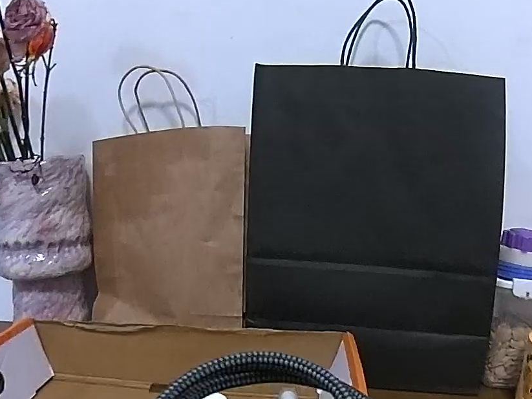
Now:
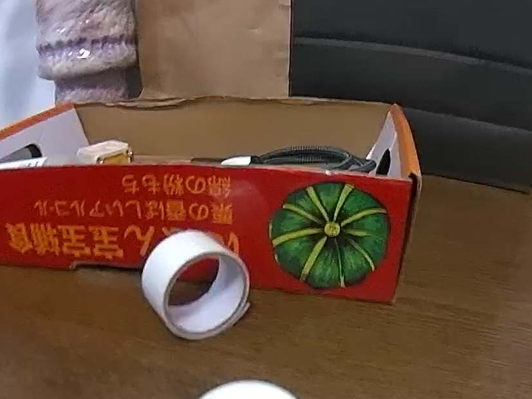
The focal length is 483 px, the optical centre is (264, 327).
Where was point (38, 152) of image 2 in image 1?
[1, 378]
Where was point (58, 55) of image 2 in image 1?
[15, 256]
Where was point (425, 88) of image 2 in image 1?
[376, 305]
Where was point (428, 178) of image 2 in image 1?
[378, 392]
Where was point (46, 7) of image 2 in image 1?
[4, 203]
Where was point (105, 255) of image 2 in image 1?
out of view
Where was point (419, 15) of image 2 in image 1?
[371, 231]
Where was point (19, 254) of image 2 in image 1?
out of view
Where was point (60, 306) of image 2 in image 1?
out of view
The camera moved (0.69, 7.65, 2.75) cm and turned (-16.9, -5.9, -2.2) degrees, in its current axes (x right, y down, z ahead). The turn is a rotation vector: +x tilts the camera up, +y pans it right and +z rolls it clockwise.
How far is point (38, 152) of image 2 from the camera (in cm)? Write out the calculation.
In image 1: (1, 378)
Lens distortion: too large to triangulate
Estimated depth ≈ 38.2 cm
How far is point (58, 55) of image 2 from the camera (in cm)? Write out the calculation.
In image 1: (15, 256)
Lens distortion: too large to triangulate
Estimated depth ≈ 46.5 cm
